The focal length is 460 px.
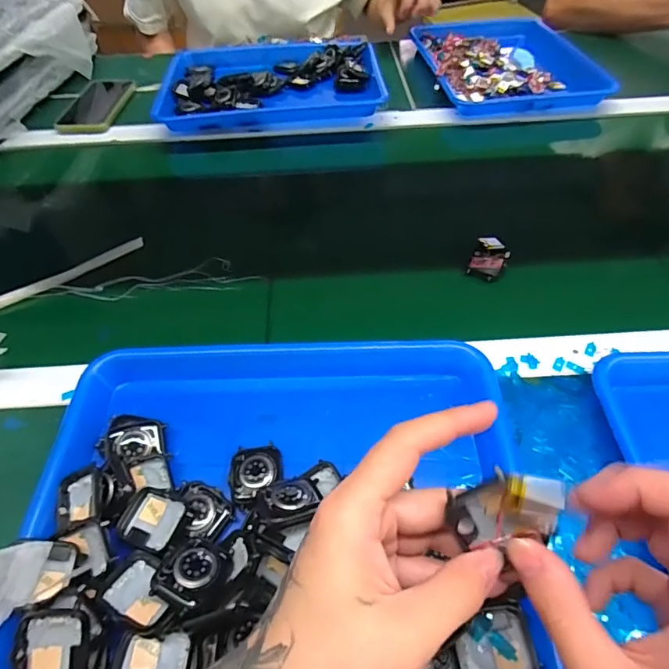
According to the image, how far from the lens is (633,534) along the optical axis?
20.7cm

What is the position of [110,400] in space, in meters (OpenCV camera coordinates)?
(-0.185, 0.055, 0.382)

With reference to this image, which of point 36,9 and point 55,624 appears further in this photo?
point 36,9

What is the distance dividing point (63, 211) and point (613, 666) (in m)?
0.88

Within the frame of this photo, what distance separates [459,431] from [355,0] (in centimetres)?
100.8

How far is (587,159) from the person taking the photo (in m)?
1.10

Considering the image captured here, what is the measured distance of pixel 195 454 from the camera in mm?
359

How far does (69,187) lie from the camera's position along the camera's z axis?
75.1 centimetres

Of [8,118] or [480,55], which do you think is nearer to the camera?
[8,118]

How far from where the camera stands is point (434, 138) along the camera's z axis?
70.4 centimetres

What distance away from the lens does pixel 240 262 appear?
98.1cm

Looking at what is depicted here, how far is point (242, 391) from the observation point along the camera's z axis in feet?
1.24

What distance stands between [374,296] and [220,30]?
27.71 inches

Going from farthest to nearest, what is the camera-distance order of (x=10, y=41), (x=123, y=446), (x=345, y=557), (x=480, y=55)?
1. (x=480, y=55)
2. (x=10, y=41)
3. (x=123, y=446)
4. (x=345, y=557)

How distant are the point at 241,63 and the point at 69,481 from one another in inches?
28.19

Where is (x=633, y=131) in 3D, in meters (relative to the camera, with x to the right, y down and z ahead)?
(0.684, -0.464, 1.057)

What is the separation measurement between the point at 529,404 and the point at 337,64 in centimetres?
60.3

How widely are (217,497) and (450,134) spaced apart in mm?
615

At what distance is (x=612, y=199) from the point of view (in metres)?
1.13

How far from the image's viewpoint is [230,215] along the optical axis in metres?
0.94

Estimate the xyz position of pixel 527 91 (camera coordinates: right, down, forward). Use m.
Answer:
(0.294, -0.369, 0.701)

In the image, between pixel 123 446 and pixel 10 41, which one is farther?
pixel 10 41

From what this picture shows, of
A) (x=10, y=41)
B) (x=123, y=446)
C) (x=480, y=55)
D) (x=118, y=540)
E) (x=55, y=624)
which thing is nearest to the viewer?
(x=55, y=624)
